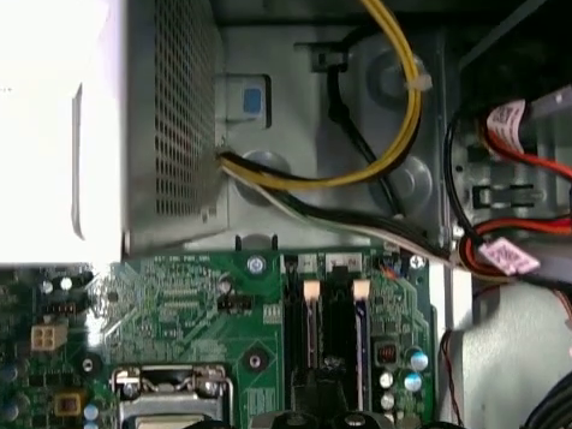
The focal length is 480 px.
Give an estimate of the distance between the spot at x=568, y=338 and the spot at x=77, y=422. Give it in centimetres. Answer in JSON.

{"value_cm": 23.7}

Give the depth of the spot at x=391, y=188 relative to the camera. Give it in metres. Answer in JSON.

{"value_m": 0.226}

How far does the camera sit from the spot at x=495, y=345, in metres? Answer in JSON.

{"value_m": 0.234}

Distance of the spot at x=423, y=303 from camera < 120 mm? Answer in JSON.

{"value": false}

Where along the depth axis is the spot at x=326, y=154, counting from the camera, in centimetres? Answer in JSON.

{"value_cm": 22.8}

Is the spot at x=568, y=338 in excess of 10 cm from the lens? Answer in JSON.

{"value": true}

